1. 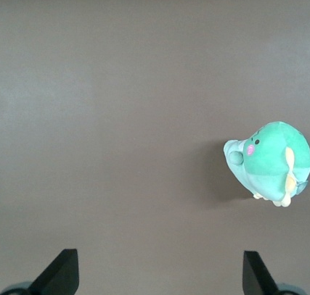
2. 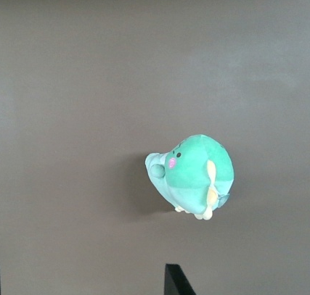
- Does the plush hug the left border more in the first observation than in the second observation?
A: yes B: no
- B
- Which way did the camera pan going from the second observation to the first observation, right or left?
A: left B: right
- A
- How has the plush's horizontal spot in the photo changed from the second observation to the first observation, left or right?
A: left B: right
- B
